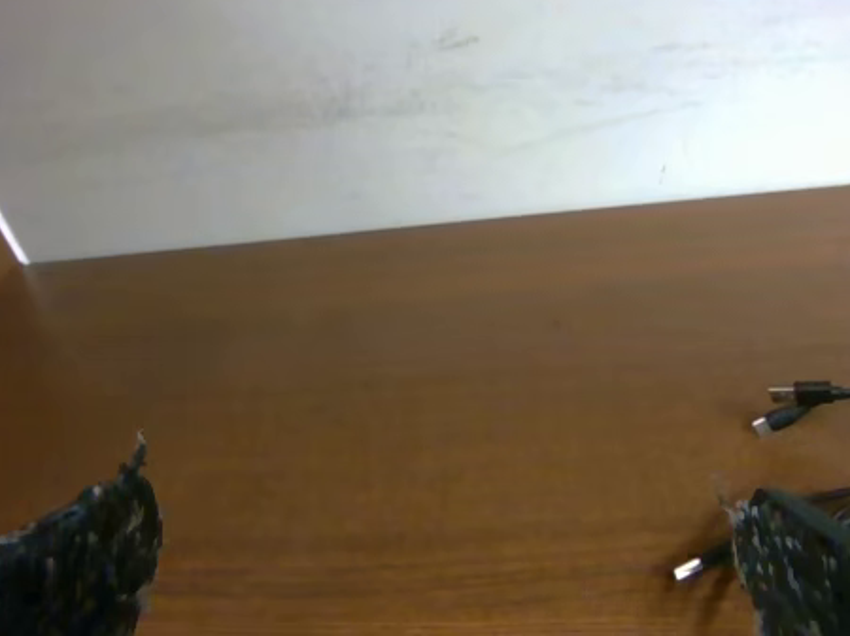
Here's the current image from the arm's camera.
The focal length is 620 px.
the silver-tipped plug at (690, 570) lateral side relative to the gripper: Right
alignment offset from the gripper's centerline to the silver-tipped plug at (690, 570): 98 millimeters right, then 147 millimeters down
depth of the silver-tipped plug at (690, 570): 260 millimeters
